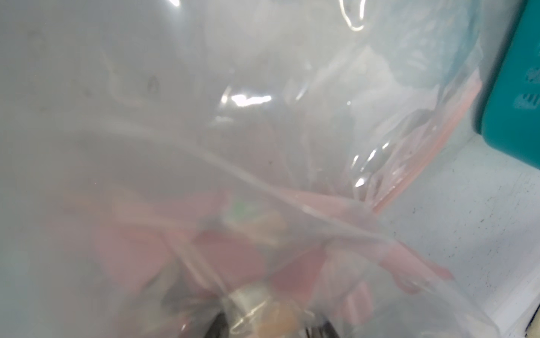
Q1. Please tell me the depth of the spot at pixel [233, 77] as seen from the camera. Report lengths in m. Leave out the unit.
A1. 0.068

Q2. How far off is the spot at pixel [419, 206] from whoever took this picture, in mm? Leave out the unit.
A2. 130

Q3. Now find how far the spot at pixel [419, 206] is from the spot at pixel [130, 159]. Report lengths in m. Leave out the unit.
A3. 0.133

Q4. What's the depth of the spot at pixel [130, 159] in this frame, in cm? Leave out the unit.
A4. 6.2

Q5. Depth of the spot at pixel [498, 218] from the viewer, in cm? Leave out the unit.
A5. 19.0

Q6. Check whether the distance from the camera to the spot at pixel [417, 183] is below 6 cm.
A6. No

